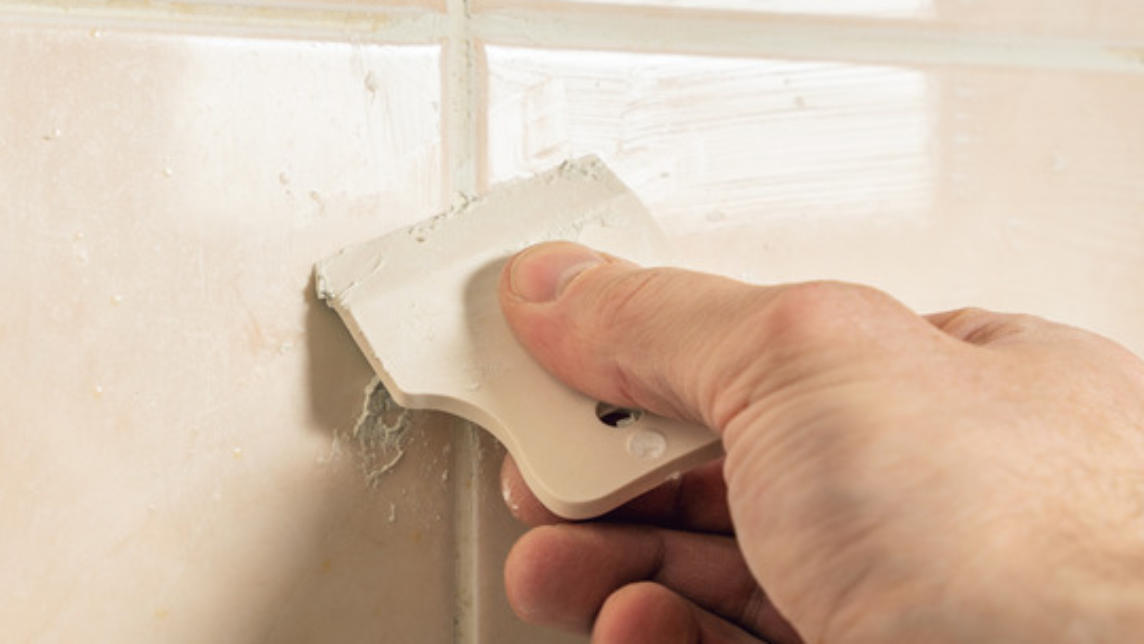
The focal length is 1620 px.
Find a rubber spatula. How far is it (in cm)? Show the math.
Pixel: (477, 348)
Endpoints: (414, 225), (647, 488)
Apparent span = sqrt((647 - 414)^2 + (488 - 225)^2) = 351 px
Real span ≈ 6.5 cm
Distance = focal length * real span / apparent span = 1620 * 6.5 / 351 = 30.0 cm
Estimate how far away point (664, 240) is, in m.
0.32
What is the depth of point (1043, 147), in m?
0.35
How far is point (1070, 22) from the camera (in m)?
0.35
